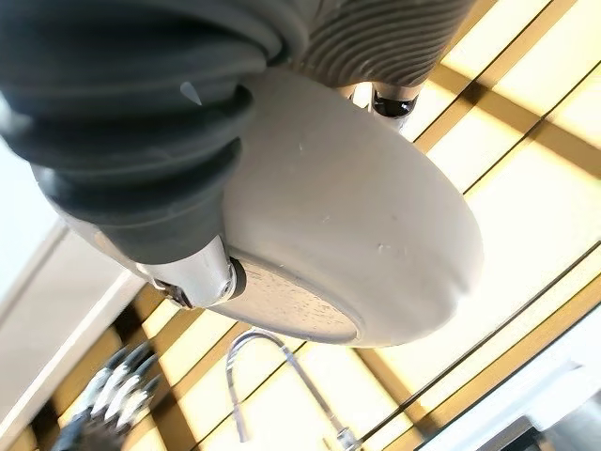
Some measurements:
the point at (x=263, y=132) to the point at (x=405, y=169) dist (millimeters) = 47
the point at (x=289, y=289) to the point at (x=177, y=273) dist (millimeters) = 73
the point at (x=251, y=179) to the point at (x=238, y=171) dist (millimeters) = 5
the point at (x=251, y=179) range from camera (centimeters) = 9.0
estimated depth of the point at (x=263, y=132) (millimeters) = 86
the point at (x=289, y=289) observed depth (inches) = 6.1
